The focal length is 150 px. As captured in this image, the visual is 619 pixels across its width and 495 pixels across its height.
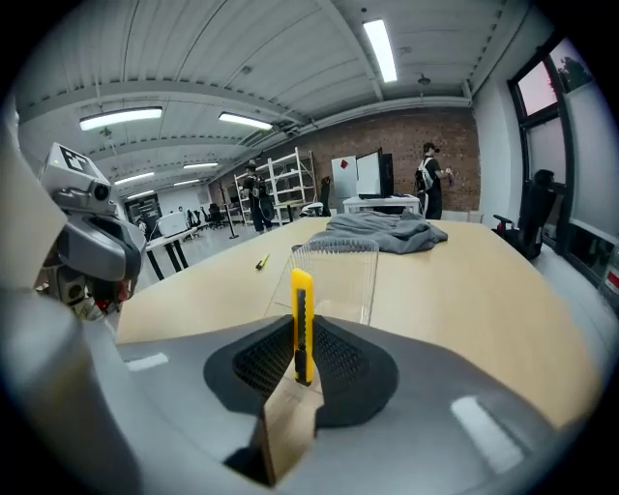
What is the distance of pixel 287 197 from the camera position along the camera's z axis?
4701mm

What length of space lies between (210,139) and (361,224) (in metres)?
4.93

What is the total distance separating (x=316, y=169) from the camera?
3927mm

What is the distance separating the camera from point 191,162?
4.21 metres

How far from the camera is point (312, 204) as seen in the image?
9.498ft

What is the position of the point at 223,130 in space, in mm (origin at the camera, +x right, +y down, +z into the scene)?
(-2218, -3105, 2959)

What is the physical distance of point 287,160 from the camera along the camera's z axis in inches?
150.53

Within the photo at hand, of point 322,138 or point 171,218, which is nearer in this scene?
point 171,218

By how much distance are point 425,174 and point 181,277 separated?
3.12m

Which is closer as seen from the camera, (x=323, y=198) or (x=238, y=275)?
(x=238, y=275)

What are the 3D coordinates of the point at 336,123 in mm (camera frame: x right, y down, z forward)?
(715, -3076, 2971)

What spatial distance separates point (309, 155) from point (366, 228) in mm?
4168

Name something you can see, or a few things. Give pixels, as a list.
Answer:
- utility knife (303,318)

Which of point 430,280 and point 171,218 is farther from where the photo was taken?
point 171,218

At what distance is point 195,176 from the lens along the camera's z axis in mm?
5106

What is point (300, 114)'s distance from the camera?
299.3 cm

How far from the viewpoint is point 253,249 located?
1.781 feet

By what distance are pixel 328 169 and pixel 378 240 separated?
3.97 metres
